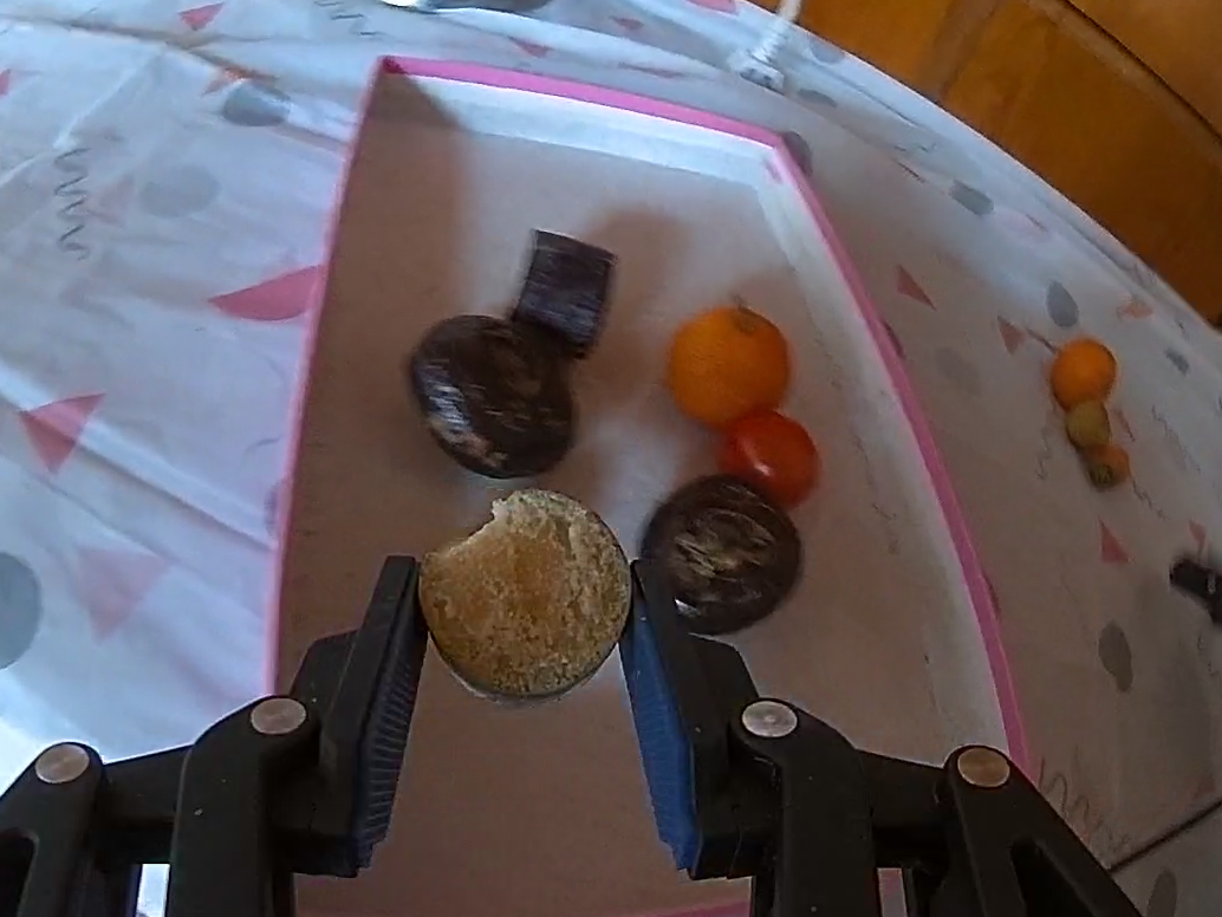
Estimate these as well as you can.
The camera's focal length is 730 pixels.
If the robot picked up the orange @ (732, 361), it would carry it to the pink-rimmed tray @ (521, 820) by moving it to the left in the frame.
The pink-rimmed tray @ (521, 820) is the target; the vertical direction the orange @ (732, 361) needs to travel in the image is down.
